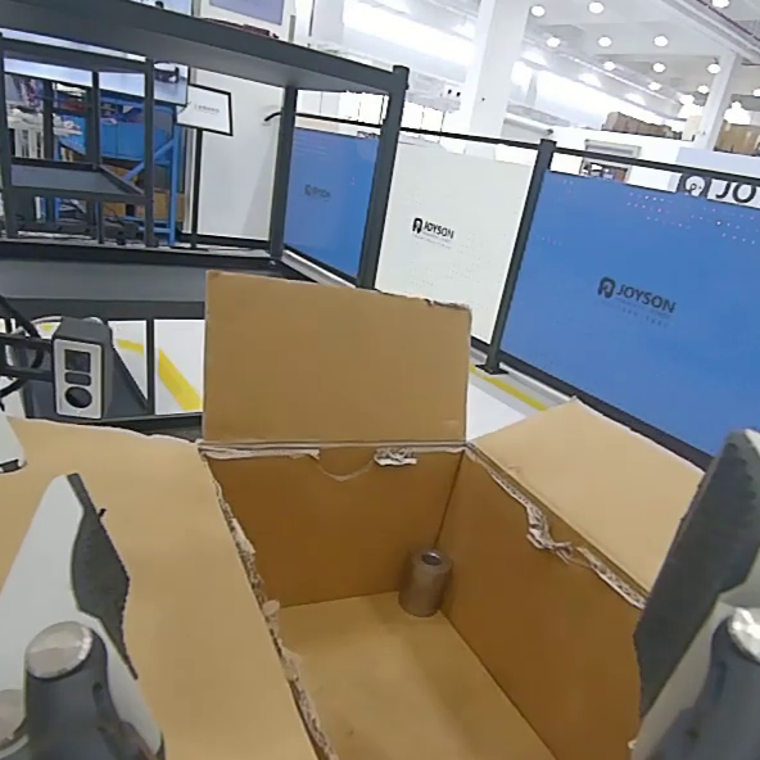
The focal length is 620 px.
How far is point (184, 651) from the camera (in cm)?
27.2
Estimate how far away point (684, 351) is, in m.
2.534
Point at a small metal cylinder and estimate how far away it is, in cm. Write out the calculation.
Pixel: (426, 569)
Endpoints: (415, 615), (435, 548)
Size in pixels = √((435 - 415)² + (615 - 548)²) = 70 px
Actual size ≈ 6.0 cm
Depth = focal length · actual size / size in pixels = 620 · 6.0 / 70 = 53.1 cm
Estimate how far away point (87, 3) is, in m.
0.646
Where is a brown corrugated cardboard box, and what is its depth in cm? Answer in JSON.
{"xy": [547, 583], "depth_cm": 45.0}
